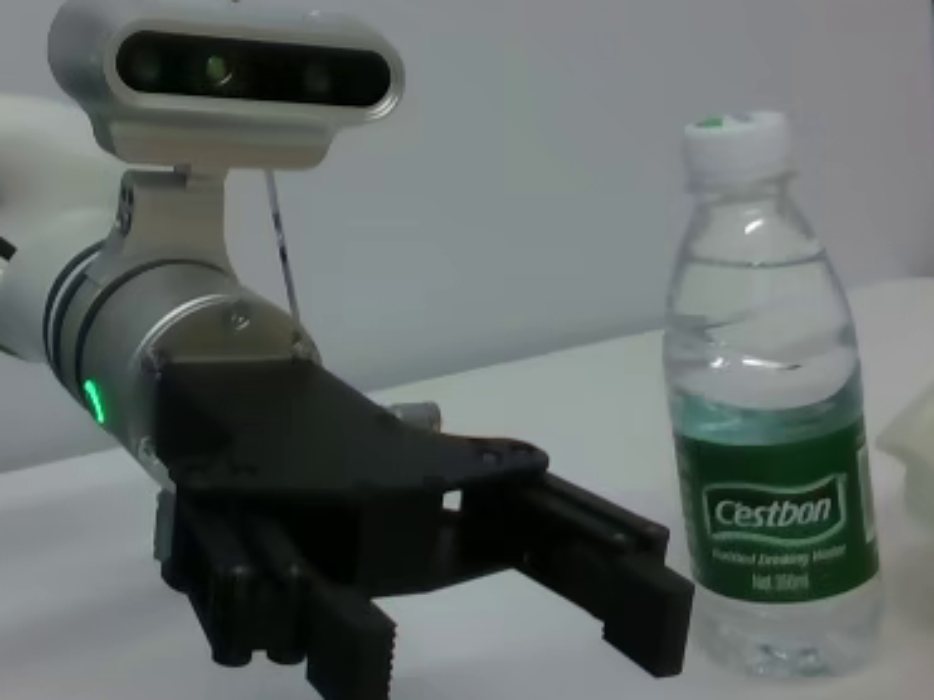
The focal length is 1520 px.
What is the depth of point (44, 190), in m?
0.546
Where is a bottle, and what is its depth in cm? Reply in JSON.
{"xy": [764, 378], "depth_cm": 46.5}
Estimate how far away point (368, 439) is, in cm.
35.8
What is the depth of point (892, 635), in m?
0.509
